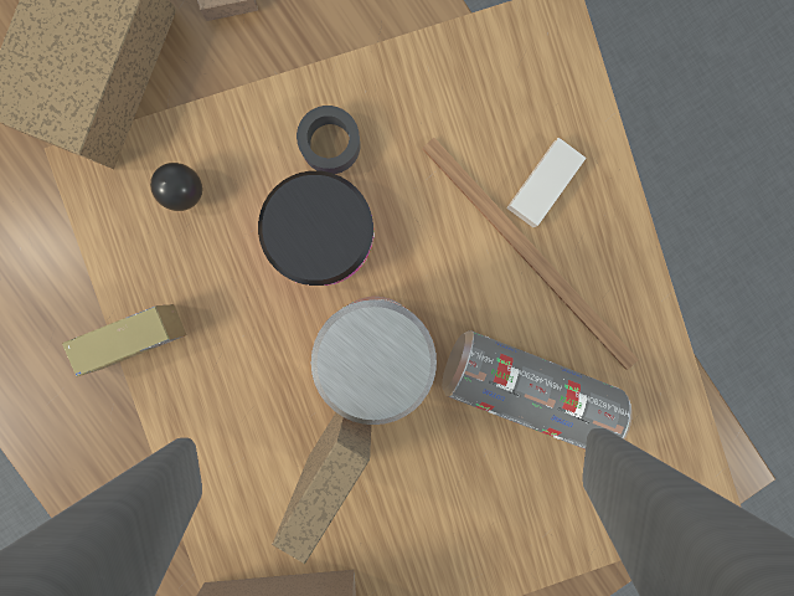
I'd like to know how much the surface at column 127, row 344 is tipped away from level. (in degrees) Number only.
0
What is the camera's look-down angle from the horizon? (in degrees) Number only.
87
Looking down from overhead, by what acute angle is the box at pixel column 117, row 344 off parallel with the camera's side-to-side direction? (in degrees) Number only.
22
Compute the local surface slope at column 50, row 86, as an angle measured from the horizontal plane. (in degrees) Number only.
0
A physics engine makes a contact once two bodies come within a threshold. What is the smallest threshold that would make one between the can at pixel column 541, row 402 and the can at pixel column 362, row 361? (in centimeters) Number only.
2.3
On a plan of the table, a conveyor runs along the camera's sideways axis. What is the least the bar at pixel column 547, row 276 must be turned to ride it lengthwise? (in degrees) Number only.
47
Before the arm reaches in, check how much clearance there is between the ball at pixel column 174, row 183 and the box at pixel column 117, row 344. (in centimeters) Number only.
7.2
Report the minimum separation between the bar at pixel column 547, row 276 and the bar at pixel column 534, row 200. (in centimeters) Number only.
0.6
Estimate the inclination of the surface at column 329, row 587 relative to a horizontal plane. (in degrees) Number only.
90
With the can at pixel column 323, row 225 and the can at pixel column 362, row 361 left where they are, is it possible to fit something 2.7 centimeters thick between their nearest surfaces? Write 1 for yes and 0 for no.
0
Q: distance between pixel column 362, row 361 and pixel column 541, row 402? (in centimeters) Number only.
14.3
